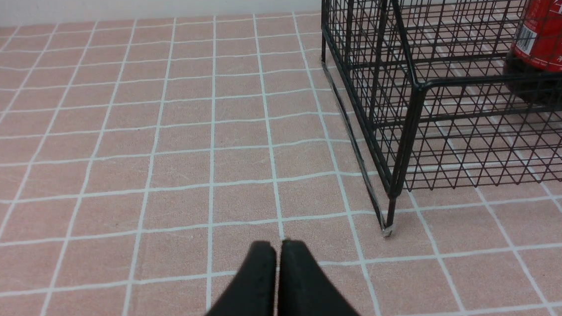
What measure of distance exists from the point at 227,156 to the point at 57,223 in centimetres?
14.9

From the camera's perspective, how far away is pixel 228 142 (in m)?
0.42

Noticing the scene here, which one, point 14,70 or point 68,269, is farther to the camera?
point 14,70

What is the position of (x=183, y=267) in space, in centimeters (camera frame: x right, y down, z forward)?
(-6.9, 7.8, 31.6)

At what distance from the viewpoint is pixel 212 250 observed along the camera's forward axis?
1.075 ft

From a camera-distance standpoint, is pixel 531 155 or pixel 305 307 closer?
pixel 305 307

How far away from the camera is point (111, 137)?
42.6 cm

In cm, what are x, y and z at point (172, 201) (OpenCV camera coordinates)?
(-8.9, 3.5, 36.4)

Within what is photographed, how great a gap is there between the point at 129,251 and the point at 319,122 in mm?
216

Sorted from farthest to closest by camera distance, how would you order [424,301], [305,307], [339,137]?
[339,137] → [424,301] → [305,307]

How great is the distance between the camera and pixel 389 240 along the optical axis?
334 mm

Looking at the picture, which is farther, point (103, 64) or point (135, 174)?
point (103, 64)

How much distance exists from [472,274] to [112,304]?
0.24 m

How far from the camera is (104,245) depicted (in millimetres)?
330

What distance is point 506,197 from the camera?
14.43 inches

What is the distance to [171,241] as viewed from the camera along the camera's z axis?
334mm

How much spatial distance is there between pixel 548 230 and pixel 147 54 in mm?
454

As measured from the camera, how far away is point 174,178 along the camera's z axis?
38.4 cm

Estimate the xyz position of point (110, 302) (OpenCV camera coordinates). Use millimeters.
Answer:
(-113, 96, 296)

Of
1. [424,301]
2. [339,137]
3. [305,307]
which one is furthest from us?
[339,137]

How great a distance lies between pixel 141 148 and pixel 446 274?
0.912 ft

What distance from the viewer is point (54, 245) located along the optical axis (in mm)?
330

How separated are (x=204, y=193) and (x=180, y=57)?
9.21 inches
